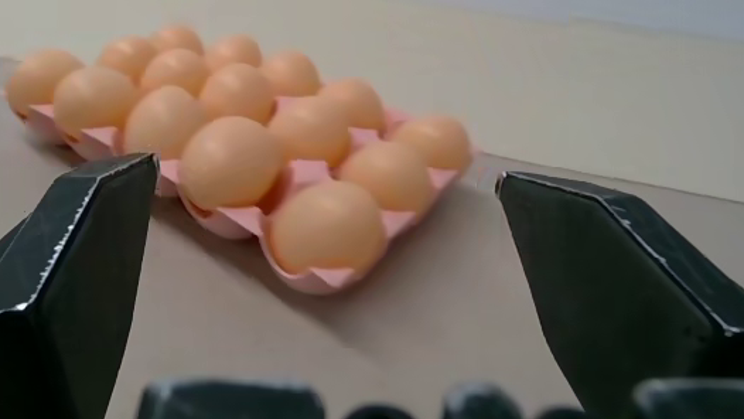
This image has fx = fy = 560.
the pale orange egg @ 94,98 est. width (cm) = 4.1
